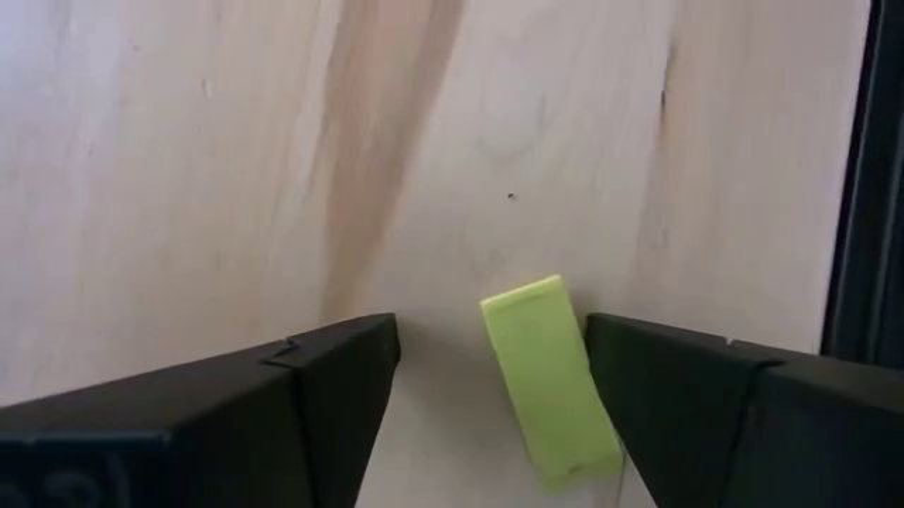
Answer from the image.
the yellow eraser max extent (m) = 0.049
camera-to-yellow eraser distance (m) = 0.106
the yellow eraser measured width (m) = 0.019
